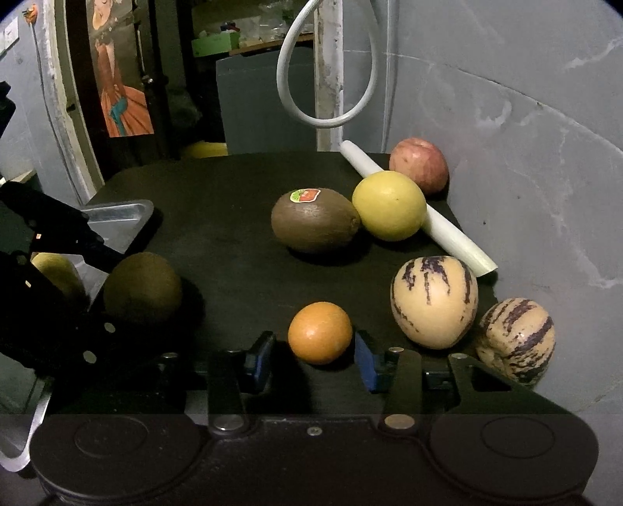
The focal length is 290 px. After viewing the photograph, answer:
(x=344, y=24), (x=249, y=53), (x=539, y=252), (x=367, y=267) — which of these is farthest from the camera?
(x=249, y=53)

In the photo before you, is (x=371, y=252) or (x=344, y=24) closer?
(x=371, y=252)

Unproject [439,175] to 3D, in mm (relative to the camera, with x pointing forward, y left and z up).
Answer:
(265, -125, 94)

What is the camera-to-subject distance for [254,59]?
757 millimetres

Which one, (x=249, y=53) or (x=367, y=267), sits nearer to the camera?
(x=367, y=267)

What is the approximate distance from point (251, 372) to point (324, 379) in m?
0.065

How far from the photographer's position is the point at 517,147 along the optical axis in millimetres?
153

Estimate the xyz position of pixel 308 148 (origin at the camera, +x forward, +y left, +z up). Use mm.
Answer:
(1005, 27, 442)

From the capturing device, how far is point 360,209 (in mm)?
213

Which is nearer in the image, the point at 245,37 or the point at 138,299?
the point at 138,299

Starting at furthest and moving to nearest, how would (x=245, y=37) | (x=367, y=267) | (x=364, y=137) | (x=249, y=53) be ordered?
(x=245, y=37)
(x=249, y=53)
(x=364, y=137)
(x=367, y=267)

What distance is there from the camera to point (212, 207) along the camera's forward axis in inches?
11.22

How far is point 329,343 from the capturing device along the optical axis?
14.2 cm

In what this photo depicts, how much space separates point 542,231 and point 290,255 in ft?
0.606

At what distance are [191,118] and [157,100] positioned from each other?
0.241 metres

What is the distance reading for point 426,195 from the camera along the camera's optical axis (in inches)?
11.21

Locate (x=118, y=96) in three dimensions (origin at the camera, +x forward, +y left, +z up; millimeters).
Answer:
(1116, 1091, 953)

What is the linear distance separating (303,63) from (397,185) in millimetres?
852

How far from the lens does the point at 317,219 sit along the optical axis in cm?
19.1

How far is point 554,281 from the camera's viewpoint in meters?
0.128

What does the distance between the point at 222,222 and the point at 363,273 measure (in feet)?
0.467

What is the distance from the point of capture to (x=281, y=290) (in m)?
0.203

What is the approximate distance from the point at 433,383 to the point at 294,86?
1.004m
